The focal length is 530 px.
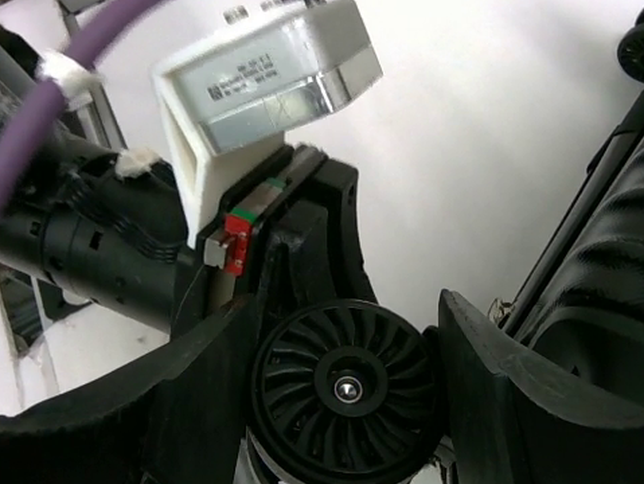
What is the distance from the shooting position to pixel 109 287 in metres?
0.192

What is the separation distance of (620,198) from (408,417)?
0.095 metres

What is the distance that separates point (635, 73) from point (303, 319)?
37.2 centimetres

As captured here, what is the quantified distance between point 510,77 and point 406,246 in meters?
0.168

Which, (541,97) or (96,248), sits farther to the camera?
(541,97)

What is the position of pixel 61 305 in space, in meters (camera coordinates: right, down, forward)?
(-0.200, 0.049, 0.425)

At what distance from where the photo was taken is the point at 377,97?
17.22 inches

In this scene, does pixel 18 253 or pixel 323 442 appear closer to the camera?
pixel 323 442

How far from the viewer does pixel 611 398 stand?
0.074 meters

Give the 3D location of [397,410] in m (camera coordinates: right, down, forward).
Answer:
(0.019, 0.043, 0.133)

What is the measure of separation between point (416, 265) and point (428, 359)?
23.2cm

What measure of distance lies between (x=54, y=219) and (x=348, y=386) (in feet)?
0.406

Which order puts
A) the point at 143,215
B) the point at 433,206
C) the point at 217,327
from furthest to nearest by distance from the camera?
the point at 433,206 > the point at 143,215 > the point at 217,327

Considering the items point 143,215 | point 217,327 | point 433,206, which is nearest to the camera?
point 217,327

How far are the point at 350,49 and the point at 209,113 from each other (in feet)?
0.130

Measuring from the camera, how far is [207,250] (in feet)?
0.516

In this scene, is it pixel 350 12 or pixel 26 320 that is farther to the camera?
pixel 26 320

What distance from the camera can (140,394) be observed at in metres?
0.082

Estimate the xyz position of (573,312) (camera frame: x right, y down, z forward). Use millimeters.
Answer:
(69, 20, 141)

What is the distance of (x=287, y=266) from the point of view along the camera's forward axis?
0.533ft

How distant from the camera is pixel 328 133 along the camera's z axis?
43.5 centimetres

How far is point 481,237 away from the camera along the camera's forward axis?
368mm

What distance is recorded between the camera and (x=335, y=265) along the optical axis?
6.84 inches
